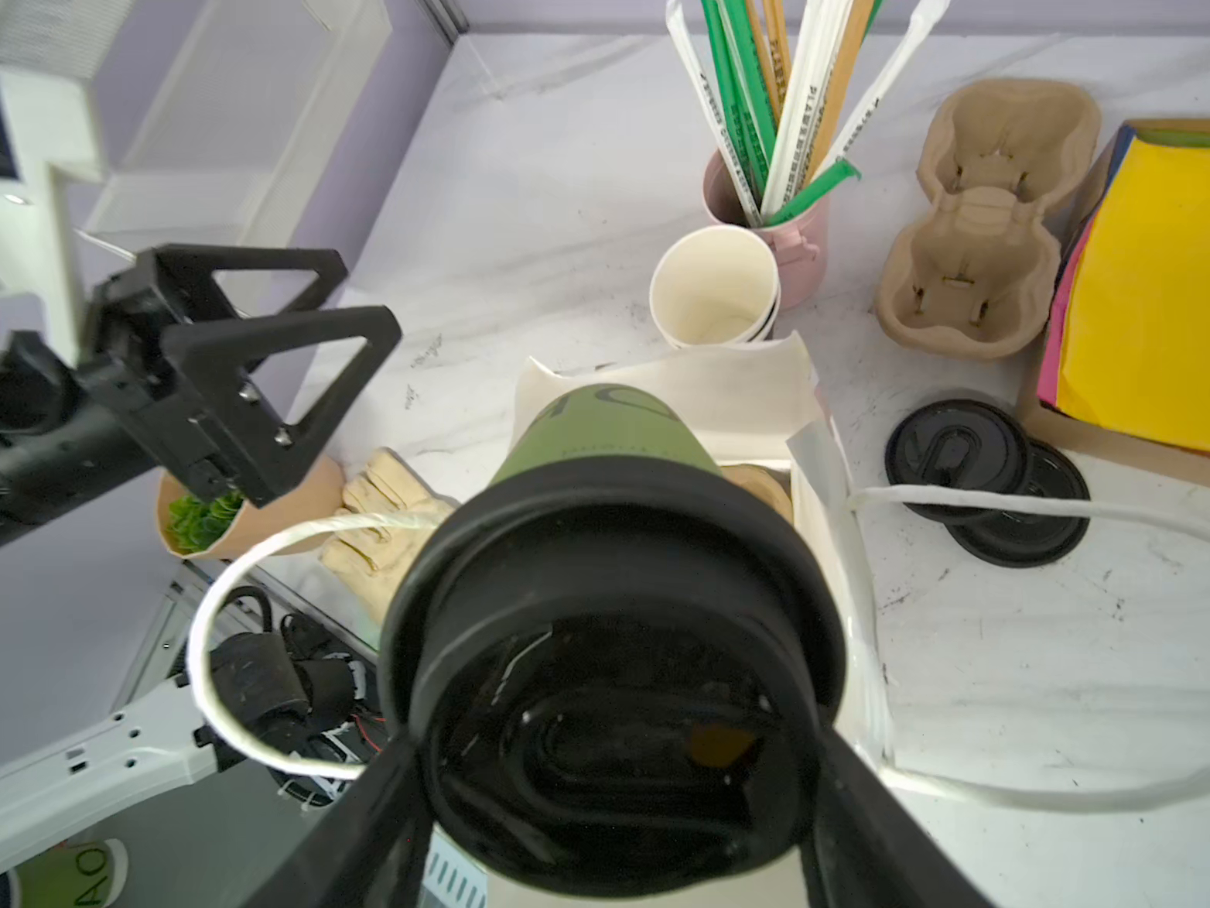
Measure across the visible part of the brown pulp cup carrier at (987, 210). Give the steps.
Real span ≈ 21.3 cm
Edges: (947, 355), (1025, 79)
Apparent span = √((1025 - 947)² + (355 - 79)²) = 287 px
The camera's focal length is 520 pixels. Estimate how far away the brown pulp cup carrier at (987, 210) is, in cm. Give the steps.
Depth = focal length × real span / apparent span = 520 × 21.3 / 287 = 38.6 cm
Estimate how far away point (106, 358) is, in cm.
18.6
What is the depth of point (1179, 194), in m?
0.343
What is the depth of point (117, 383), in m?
0.183
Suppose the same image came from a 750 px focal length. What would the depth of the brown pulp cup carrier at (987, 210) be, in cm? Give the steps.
Depth = focal length × real span / apparent span = 750 × 21.3 / 287 = 55.7 cm
